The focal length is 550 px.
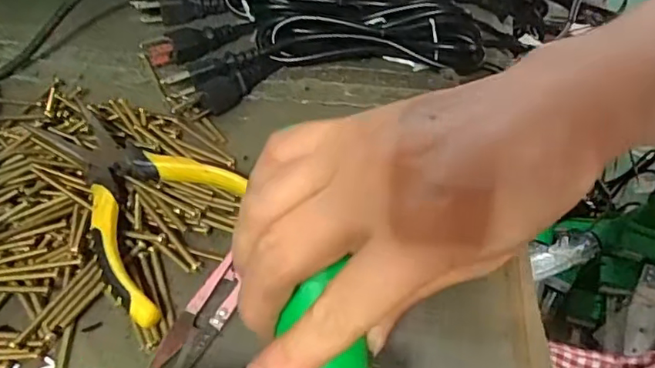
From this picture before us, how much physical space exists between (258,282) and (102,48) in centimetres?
32.3

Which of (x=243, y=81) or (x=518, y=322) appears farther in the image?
(x=243, y=81)

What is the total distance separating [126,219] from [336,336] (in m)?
0.175

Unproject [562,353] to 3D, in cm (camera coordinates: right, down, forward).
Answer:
(17.2, 12.4, 40.6)

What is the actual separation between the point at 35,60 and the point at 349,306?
364 millimetres

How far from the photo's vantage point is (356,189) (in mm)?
172

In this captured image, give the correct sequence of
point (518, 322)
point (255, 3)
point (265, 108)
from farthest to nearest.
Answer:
point (255, 3) > point (265, 108) > point (518, 322)

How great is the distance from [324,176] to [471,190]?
1.83 inches

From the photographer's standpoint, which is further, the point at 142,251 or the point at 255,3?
the point at 255,3

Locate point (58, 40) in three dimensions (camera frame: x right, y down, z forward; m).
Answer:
(-0.212, -0.113, 0.436)

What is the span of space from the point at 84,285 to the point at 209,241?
66 mm

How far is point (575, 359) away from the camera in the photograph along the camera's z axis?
403mm

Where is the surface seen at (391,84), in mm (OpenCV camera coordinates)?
(47, -72, 402)

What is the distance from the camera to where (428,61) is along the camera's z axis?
408mm

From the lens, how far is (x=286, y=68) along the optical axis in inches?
16.41

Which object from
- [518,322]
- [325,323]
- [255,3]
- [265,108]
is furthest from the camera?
[255,3]

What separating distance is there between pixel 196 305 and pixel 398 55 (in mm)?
246

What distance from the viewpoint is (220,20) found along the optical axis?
46.8cm

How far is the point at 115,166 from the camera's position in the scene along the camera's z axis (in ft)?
1.025

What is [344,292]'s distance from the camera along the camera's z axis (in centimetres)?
17.1

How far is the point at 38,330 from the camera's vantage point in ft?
0.876

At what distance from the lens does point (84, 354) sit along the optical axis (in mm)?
264
